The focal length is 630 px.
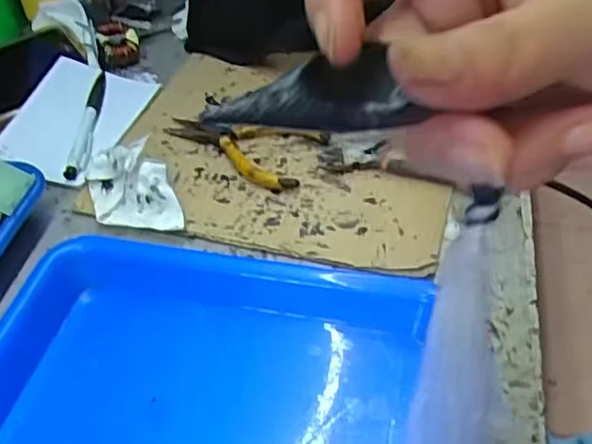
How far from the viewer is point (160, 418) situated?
0.328 meters

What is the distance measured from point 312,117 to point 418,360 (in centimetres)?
22.1

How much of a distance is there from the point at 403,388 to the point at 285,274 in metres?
0.089

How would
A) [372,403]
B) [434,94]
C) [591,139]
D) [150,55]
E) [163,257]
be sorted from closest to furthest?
[434,94]
[591,139]
[372,403]
[163,257]
[150,55]

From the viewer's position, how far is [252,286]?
36.0cm

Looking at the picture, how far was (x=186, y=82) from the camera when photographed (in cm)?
55.0

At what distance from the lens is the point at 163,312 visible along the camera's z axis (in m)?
0.365

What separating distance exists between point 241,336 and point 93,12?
0.391 metres

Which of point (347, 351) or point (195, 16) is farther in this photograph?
point (195, 16)

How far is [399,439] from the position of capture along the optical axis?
1.025ft

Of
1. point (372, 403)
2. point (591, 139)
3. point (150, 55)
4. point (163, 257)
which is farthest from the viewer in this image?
point (150, 55)

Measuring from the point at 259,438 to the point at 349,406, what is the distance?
0.048 meters

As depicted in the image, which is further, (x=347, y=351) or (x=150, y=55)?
(x=150, y=55)

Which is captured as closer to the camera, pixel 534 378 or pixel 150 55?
pixel 534 378

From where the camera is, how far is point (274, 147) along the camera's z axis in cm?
47.3

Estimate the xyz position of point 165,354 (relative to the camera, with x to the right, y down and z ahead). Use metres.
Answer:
(-0.073, 0.074, 0.351)

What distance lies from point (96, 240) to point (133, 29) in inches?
11.20

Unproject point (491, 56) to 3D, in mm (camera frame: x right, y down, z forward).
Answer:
(43, -37, 142)

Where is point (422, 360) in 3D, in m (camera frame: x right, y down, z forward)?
(0.067, 0.073, 0.336)

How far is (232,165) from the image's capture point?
461 mm

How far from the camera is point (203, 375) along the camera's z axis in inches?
13.43

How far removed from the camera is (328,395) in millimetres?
331

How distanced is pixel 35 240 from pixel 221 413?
20.5 cm
